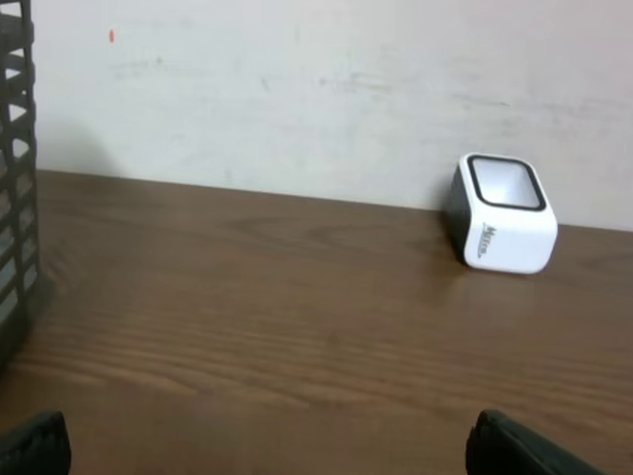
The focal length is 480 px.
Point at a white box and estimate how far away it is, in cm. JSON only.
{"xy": [500, 215], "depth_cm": 46.8}
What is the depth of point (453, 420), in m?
0.32
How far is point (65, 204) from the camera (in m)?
0.53
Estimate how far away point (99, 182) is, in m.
0.59
